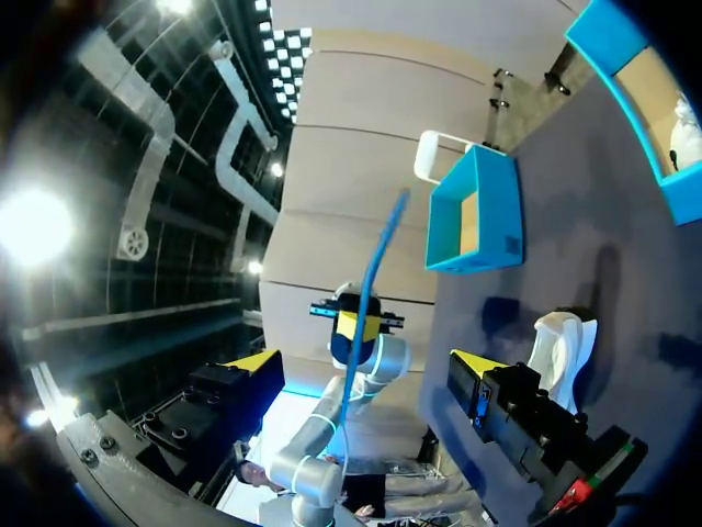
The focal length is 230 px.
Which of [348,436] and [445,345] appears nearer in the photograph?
[445,345]

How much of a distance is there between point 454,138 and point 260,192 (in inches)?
205.58

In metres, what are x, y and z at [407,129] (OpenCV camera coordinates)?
(0.365, -1.267, 1.781)

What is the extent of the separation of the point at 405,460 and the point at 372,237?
8.246 ft

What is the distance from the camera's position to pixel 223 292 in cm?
488.2

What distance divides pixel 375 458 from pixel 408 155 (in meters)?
3.190

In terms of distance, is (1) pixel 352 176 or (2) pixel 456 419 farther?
(1) pixel 352 176

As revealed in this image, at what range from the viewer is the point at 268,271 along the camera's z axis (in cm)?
174.9

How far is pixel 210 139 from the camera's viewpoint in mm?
3127

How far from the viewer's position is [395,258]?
75.89 inches

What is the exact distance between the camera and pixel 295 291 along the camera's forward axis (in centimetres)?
175.1

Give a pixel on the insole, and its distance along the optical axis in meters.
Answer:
(556,357), 0.286 meters

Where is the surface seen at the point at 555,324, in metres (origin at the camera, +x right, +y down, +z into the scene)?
(0.280, 0.081, 0.252)

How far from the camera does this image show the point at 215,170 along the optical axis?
3617 mm

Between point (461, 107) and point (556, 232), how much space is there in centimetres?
201.9

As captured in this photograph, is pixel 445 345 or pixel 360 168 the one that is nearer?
pixel 445 345

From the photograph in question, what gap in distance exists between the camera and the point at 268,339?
76.61 inches

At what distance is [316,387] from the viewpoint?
78.39 inches

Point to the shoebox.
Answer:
(477,215)
